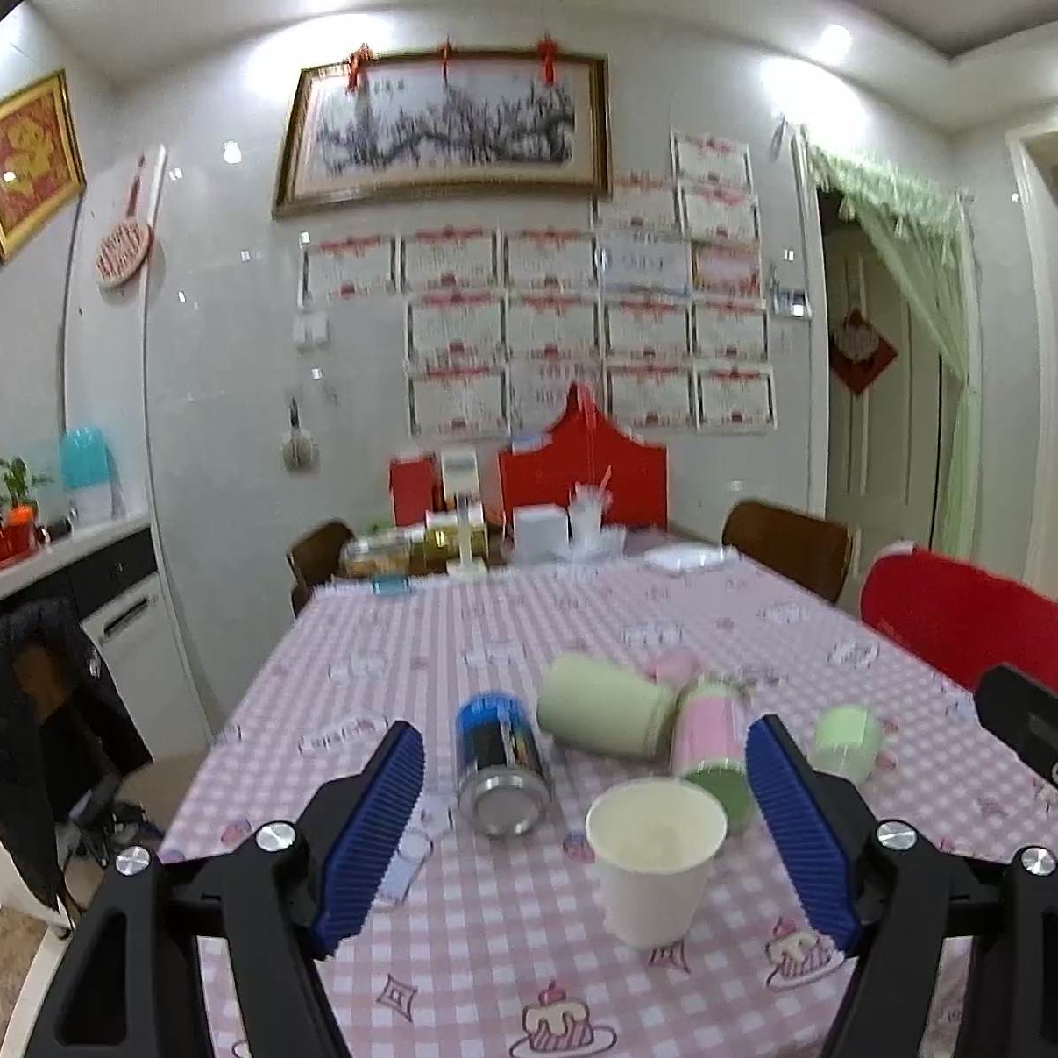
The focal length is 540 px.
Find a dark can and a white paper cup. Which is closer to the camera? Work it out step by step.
Dark can: pixel (501, 777), depth: about 35.0 cm
White paper cup: pixel (653, 833), depth: about 29.7 cm
Depths: 29.7 < 35.0
Closer: white paper cup
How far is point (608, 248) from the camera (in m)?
1.326
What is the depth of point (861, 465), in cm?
227.3
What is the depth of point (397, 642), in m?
0.713
